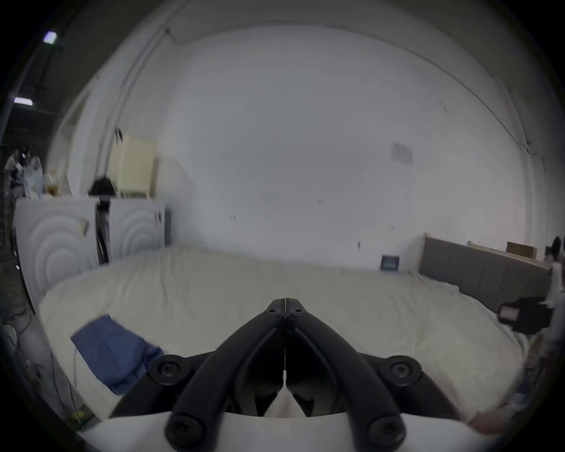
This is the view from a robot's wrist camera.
Find a bed. Give the pixel, then the depth in metres. Answer in JSON.
=> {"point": [336, 294], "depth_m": 0.78}
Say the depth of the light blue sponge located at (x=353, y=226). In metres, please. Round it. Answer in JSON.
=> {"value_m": null}
